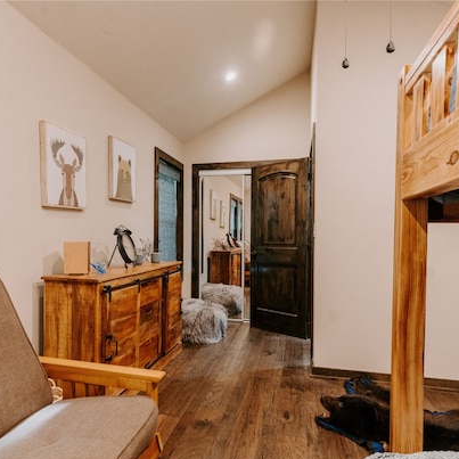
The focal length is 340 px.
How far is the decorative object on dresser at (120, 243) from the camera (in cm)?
273.4
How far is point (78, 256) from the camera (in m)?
2.039
